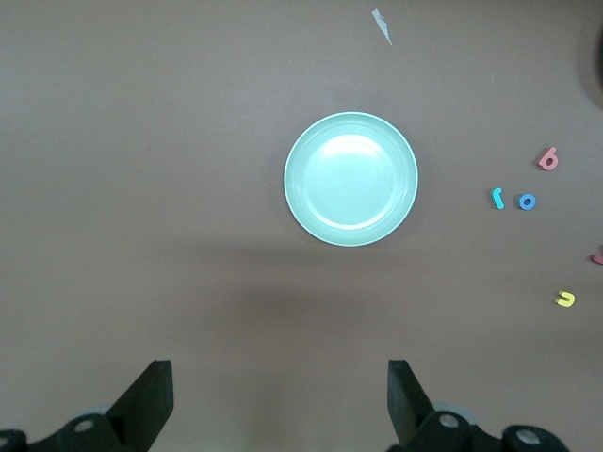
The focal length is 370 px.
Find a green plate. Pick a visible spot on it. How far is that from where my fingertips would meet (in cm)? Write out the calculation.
Where the fingertips would meet: at (281, 368), depth ≈ 16.4 cm
Green plate: at (350, 169), depth ≈ 55.6 cm
Ahead = object depth - fingertip depth = 55.6 - 16.4 = 39.2 cm
Right of the fingertips ≈ 8.1 cm
Down from the fingertips ≈ -15.5 cm
Total distance = sqrt(ahead^2 + right^2 + down^2) = sqrt(39.2^2 + 8.1^2 + (-15.5)^2) = 42.9 cm
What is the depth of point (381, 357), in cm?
61.2
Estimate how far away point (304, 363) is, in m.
0.615
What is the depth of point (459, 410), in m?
0.624
